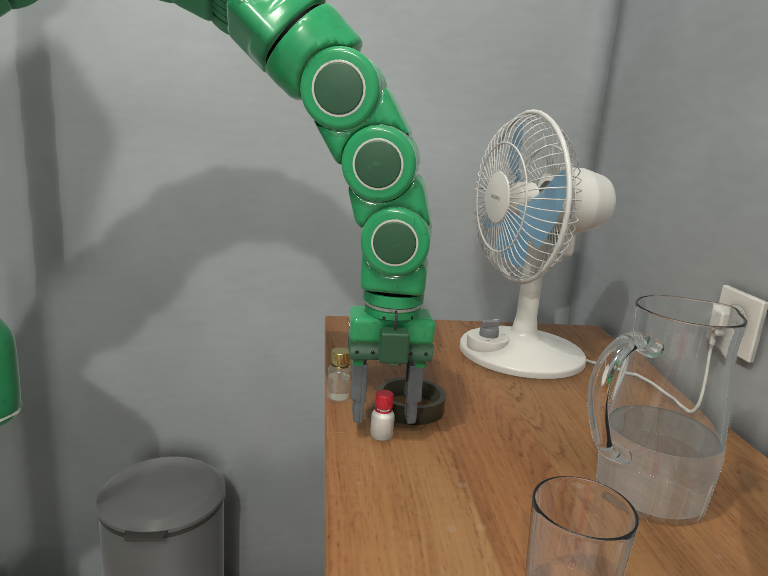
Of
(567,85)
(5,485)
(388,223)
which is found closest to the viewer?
(388,223)

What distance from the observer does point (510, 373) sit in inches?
36.60

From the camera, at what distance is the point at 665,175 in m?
1.004

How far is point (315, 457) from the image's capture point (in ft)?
4.606

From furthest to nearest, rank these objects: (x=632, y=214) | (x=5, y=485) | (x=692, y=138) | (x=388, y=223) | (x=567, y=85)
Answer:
(x=5, y=485) → (x=567, y=85) → (x=632, y=214) → (x=692, y=138) → (x=388, y=223)

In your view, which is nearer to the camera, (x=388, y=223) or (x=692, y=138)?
(x=388, y=223)

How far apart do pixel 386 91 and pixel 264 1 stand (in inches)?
5.59

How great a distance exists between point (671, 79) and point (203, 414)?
1141 mm

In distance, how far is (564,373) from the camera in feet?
3.060

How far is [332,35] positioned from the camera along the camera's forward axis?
58.0 cm

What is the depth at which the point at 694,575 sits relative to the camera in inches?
21.05

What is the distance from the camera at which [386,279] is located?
0.642 m

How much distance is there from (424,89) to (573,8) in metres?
0.331

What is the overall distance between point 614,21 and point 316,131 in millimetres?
633

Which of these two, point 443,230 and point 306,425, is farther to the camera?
point 306,425

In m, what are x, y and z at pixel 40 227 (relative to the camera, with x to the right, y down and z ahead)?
(-0.688, -0.121, 1.201)

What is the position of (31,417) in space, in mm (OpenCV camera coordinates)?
(-770, 283, 1310)

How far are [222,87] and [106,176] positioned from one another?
29.1 cm

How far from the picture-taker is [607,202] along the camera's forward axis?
0.933 meters

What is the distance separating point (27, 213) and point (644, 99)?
3.929ft

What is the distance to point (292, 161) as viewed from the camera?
1211 mm

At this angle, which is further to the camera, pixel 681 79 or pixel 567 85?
pixel 567 85

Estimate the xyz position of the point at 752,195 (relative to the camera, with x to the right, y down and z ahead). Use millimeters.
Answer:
(491, -123, 800)
